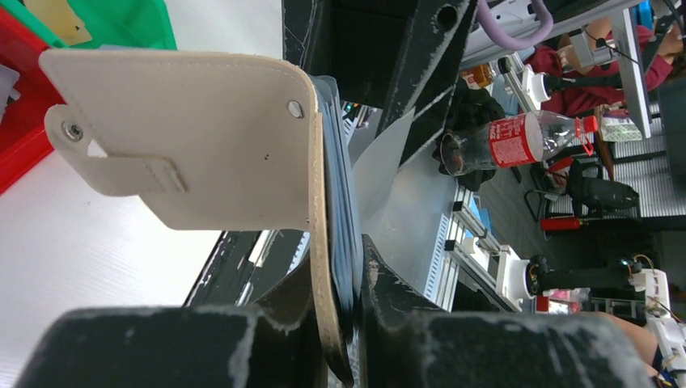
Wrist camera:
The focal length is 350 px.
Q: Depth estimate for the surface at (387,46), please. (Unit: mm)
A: I'd say 165 millimeters.
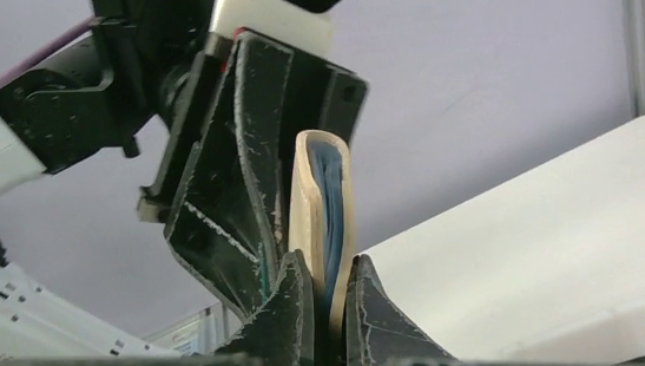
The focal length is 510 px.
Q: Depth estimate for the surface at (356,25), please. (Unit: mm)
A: I'd say 697 millimeters.
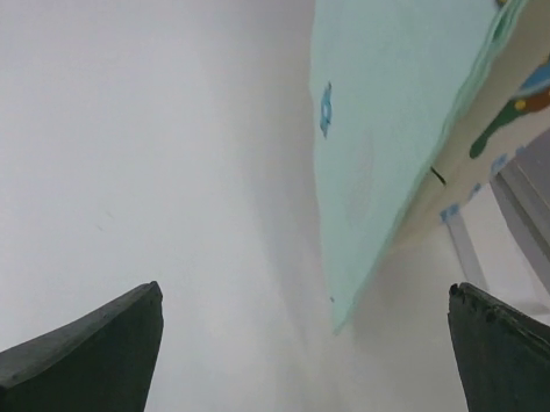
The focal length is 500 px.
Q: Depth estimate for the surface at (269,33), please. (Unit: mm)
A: I'd say 469 millimeters.
